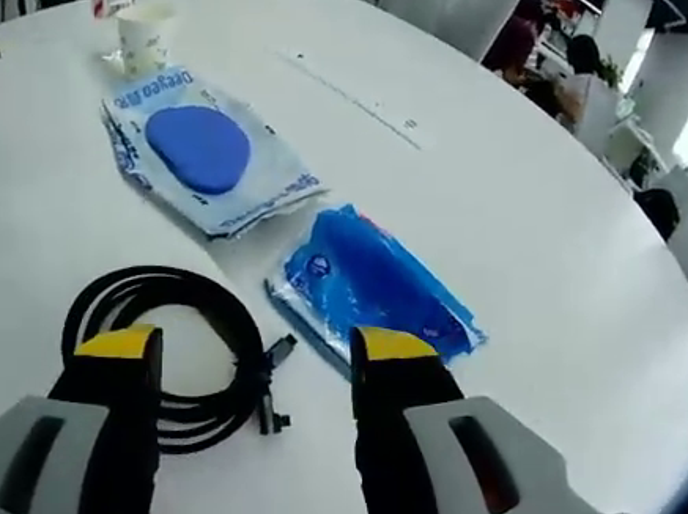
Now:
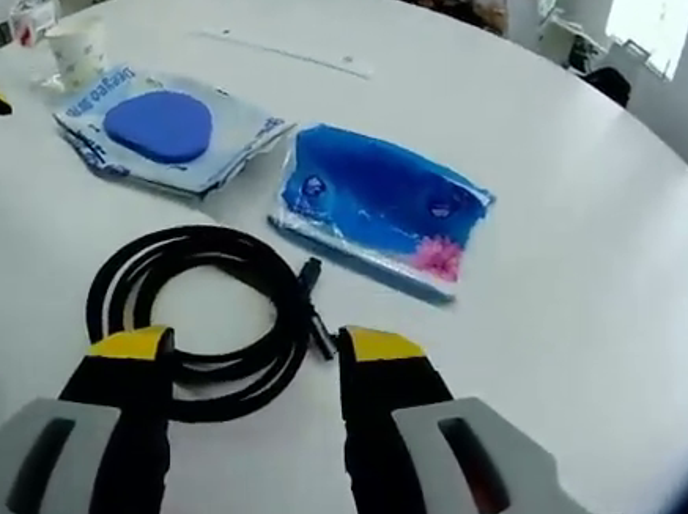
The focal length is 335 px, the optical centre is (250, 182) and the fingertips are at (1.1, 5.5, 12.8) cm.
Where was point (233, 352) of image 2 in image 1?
[192, 397]
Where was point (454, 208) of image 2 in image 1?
[444, 334]
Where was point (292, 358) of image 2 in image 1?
[230, 423]
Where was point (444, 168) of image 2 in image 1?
[448, 295]
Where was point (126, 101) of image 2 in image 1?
[175, 108]
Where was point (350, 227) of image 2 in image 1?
[339, 318]
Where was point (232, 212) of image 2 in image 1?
[235, 263]
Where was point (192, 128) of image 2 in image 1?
[227, 160]
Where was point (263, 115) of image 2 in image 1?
[300, 169]
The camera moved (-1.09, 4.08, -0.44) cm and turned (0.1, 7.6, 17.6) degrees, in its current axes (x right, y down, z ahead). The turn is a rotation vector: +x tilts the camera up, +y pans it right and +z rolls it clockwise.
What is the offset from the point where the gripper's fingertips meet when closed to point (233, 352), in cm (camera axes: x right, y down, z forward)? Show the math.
Same point in image 1: (192, 397)
Lens distortion: too large to triangulate
Depth by eye ≈ 15.2 cm
Right of the camera ≈ -0.8 cm
Down from the camera ≈ 8.5 cm
From the fingertips = (right, down, depth) - fingertips = (-0.8, 8.5, 15.2) - (1.1, 5.5, 12.8) = (-1.9, 3.0, 2.4) cm
Between the fingers? no
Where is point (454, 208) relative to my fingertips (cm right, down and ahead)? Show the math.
Same point in image 1: (444, 334)
Lens distortion: too large to triangulate
Depth by eye ≈ 18.1 cm
Right of the camera ≈ 12.7 cm
Down from the camera ≈ 1.6 cm
From the fingertips = (right, down, depth) - fingertips = (12.7, 1.6, 18.1) - (1.1, 5.5, 12.8) = (11.6, -3.9, 5.3) cm
Between the fingers? no
